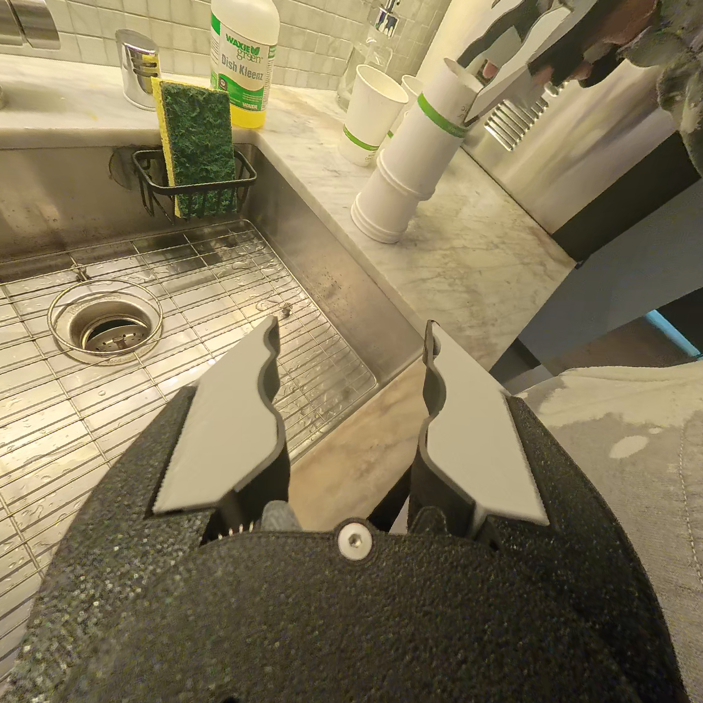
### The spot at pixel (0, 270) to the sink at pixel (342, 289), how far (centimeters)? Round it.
44 cm.

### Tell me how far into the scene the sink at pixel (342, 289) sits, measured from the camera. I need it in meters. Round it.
0.48 m.

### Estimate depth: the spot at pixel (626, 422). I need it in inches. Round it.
7 in.

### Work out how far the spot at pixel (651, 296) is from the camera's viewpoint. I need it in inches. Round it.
55 in.

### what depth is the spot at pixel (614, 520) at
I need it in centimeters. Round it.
6 cm.

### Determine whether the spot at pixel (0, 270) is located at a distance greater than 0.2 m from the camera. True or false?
True.

